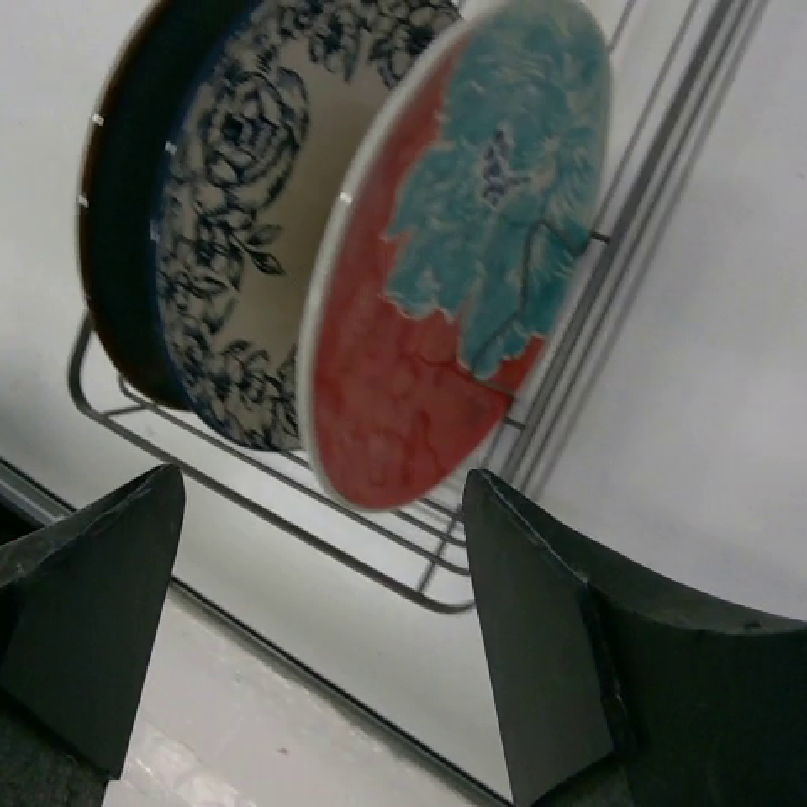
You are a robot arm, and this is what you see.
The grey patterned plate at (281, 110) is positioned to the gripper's left.
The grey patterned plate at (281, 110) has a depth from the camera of 25 centimeters.
